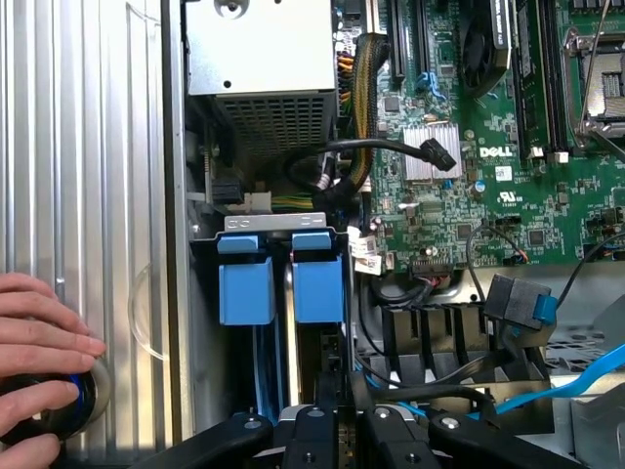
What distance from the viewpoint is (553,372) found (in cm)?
22.8

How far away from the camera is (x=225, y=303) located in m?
0.165

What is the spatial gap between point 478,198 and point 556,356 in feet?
0.421

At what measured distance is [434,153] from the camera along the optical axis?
0.246 meters

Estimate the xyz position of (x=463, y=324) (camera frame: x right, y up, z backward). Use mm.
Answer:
(91, -51, -229)

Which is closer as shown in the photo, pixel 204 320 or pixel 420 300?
pixel 204 320

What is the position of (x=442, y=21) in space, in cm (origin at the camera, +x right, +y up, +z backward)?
(11.0, 18.2, -31.8)

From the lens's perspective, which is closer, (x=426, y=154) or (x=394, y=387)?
(x=394, y=387)

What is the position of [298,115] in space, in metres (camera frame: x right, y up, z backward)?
(-0.007, 0.060, -0.187)

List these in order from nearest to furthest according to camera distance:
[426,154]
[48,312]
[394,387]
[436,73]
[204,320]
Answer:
[204,320] → [394,387] → [426,154] → [48,312] → [436,73]

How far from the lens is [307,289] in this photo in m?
0.167

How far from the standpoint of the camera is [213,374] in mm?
194

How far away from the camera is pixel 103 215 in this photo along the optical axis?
0.332m

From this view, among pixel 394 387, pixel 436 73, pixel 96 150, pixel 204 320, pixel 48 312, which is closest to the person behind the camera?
pixel 204 320

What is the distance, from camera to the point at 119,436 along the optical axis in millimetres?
318

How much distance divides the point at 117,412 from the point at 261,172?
0.771 ft

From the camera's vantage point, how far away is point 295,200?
236mm

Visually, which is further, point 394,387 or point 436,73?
point 436,73

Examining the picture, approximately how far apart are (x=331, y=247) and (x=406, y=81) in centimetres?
21.1

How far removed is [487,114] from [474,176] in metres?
0.053

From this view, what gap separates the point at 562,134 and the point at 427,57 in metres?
0.126

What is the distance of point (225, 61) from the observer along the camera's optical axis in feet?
0.535

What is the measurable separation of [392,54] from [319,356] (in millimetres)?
254
